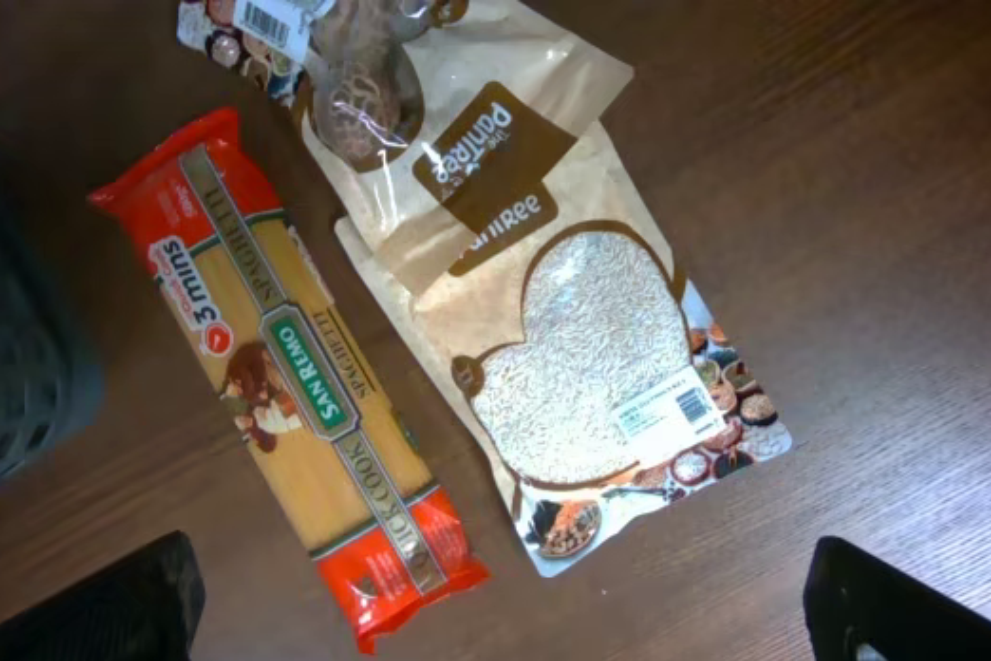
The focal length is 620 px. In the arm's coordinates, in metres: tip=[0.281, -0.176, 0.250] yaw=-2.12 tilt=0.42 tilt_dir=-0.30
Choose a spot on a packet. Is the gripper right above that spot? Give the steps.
Packet: pixel (192, 200)
Where the gripper would land: (556, 397)
Gap right in the image: about -0.203 m
Gap up in the image: about 0.107 m
Image right, in the arm's axes = (cos(yaw), sin(yaw)) = (cos(-2.12), sin(-2.12)) = (-0.522, -0.853)
Image up, in the arm's axes = (-sin(yaw), cos(yaw)) = (0.853, -0.522)
Move = gap right * image right + gap up * image up = -0.203 * (-0.522, -0.853) + 0.107 * (0.853, -0.522) = (0.197, 0.117) m
Target = tip + move = (0.281, -0.176) + (0.197, 0.117) = (0.478, -0.059) m
Length of the move = sqrt(0.197^2 + 0.117^2) = 0.229 m
Lined up (within 0.02 m)? 0.229 >= 0.02, so no
